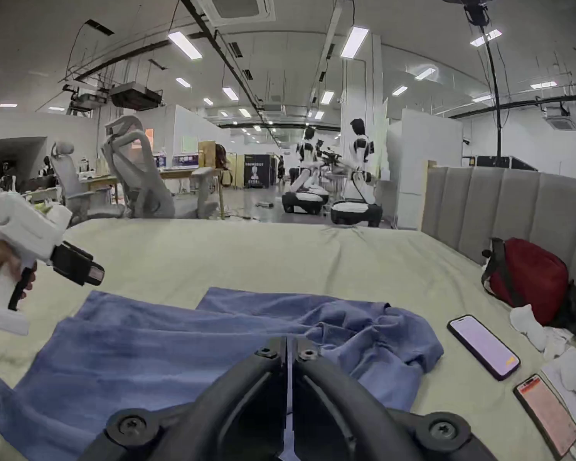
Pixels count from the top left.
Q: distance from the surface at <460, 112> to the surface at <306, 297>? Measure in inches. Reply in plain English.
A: Approximately 354.3 in.
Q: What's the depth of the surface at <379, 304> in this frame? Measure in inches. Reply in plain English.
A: Approximately 13.1 in.
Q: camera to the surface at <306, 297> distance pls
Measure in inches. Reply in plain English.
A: I'd estimate 15.0 in.
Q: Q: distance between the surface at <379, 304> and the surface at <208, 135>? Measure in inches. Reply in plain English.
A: Around 343.9 in.
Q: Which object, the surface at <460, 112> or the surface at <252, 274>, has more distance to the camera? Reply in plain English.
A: The surface at <460, 112> is the farther one.
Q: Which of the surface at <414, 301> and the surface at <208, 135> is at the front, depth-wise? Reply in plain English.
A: That's the surface at <414, 301>.
